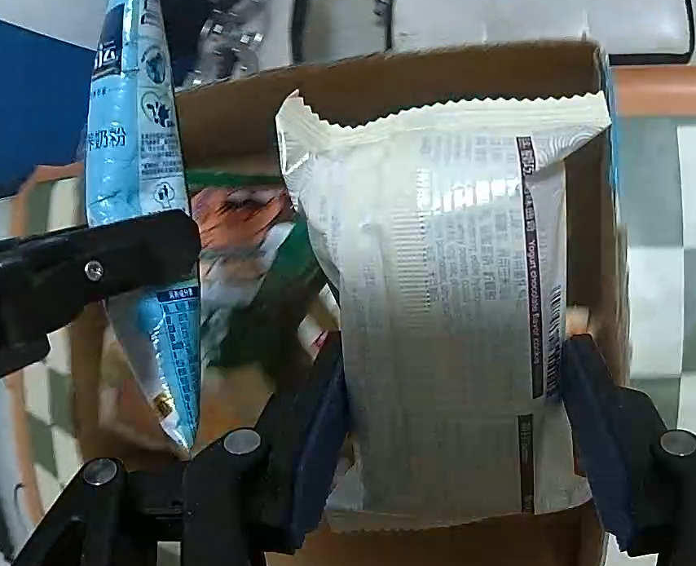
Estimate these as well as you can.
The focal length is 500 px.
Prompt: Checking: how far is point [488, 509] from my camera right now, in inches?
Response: 4.4

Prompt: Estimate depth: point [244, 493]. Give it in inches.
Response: 3.0

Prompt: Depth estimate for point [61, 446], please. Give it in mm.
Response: 517

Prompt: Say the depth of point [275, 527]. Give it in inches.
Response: 2.8

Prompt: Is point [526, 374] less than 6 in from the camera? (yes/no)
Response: yes

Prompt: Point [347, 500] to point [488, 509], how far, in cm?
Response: 3.5

